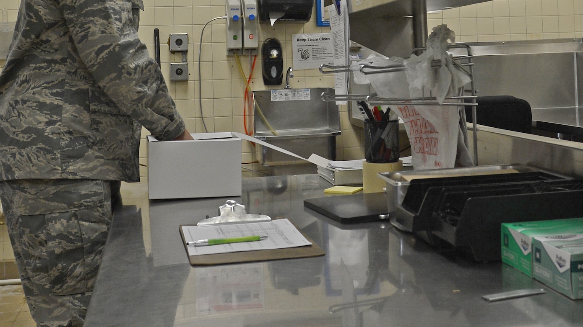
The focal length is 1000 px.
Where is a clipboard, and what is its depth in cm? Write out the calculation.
Location: (253, 252)
Opposite edges: (186, 256), (322, 251)
Span in pixels = √((322 - 186)² + (256 - 251)²) = 136 px
Physical span ≈ 21.2 cm
Depth = focal length · physical span / span in pixels = 1000 · 21.2 / 136 = 155.9 cm
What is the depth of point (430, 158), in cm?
195.3
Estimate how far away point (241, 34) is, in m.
4.109
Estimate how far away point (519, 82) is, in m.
4.217
